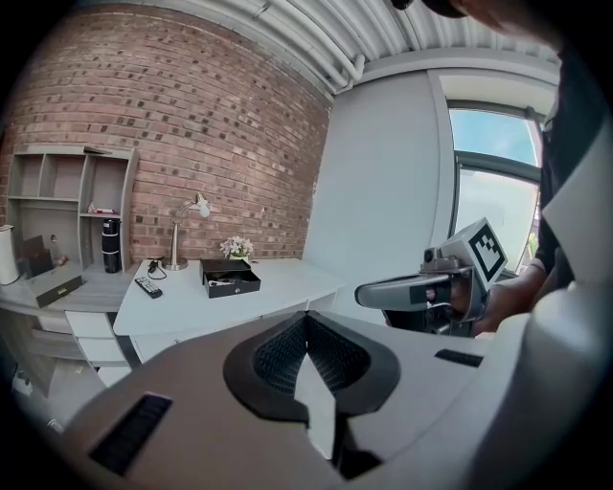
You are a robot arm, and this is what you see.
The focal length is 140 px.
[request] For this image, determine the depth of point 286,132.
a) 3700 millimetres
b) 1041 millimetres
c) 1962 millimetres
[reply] b
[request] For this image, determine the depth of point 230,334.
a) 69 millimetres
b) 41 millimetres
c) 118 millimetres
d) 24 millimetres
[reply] a
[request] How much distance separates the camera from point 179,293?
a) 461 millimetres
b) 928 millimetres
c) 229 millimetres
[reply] a
